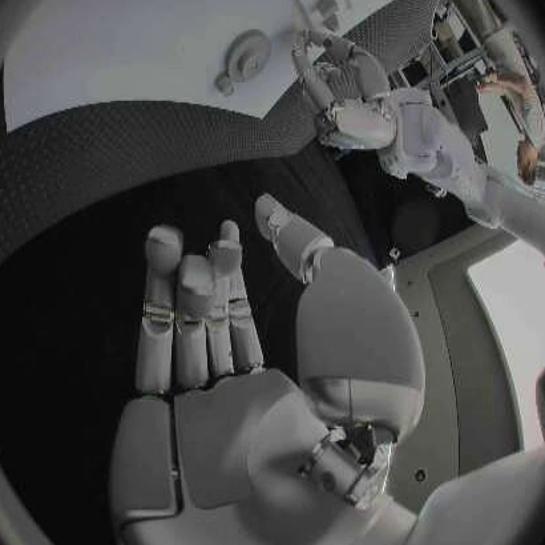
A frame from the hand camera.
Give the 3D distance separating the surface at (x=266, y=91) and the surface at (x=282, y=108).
103 millimeters.

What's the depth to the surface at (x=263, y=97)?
256 millimeters.

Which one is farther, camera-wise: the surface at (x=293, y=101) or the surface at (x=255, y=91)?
The surface at (x=293, y=101).

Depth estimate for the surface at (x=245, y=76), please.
166 millimeters.

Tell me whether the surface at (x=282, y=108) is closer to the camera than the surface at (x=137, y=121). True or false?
False.

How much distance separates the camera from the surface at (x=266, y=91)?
243 millimeters.

